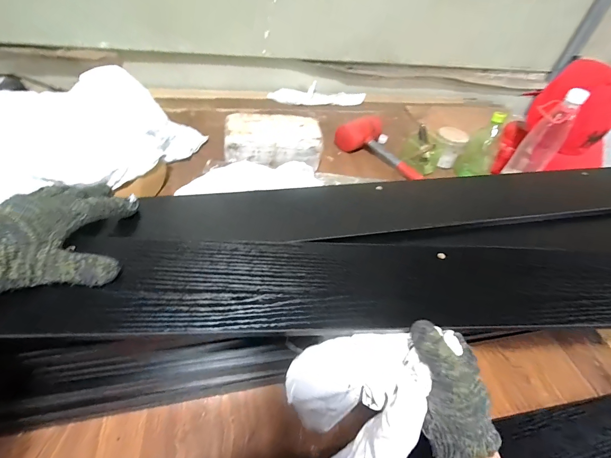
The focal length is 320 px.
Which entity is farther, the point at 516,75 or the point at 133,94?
the point at 516,75

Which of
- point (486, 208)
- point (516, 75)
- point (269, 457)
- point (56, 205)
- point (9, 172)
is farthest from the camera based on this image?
point (516, 75)

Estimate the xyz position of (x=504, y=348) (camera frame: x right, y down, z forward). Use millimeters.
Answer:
(334, 201, 533)

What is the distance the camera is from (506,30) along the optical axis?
1.119 metres

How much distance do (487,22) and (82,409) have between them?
1487mm

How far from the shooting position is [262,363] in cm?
41.3

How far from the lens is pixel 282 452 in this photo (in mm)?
398

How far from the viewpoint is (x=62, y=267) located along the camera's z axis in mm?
269

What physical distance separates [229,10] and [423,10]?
2.059 feet

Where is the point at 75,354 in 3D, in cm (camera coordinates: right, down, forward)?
(-24.6, 13.5, 34.0)

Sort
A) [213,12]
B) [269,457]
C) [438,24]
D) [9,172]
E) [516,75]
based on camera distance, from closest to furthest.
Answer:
[269,457] < [9,172] < [213,12] < [438,24] < [516,75]

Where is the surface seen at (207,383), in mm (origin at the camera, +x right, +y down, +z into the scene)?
(-133, 208, 427)

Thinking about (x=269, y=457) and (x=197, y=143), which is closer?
(x=269, y=457)

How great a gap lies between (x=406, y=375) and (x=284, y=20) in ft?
3.334

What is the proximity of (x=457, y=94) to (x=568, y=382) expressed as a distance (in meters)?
1.045

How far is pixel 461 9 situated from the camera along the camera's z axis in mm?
1061

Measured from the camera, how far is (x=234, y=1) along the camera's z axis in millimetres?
907

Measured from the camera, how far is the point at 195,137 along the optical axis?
0.806 m

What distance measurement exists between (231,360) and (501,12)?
4.509 ft

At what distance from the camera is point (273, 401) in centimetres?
43.5

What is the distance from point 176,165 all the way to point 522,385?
79.9 cm

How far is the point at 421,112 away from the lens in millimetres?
1142

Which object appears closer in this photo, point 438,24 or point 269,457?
point 269,457
